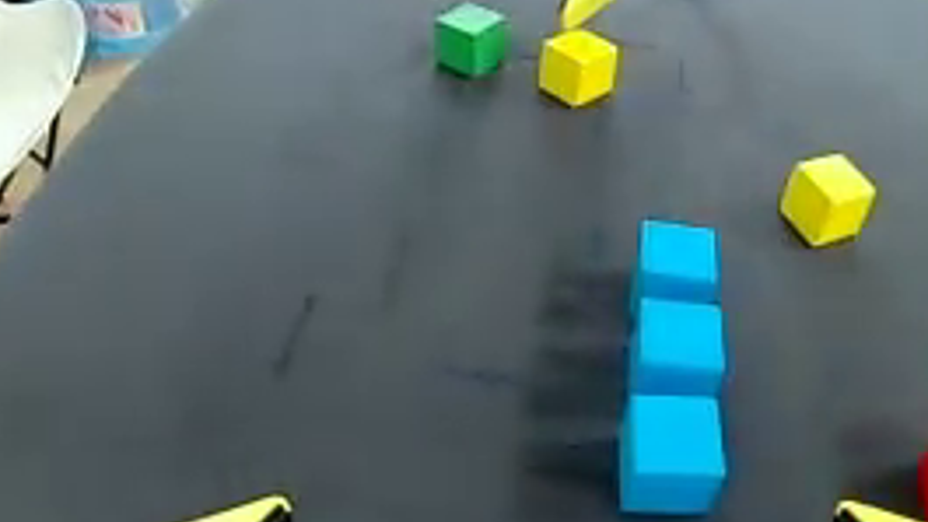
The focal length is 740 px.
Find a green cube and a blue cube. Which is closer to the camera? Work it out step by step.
Green cube: pixel (467, 36), depth ~ 40.6 cm
Blue cube: pixel (670, 439), depth ~ 23.0 cm
Compare the depths: 23.0 < 40.6
Closer to the camera: blue cube
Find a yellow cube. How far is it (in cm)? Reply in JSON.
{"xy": [824, 201], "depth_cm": 32.8}
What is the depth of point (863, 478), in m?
0.255
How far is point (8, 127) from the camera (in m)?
0.990
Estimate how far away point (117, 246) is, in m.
0.303
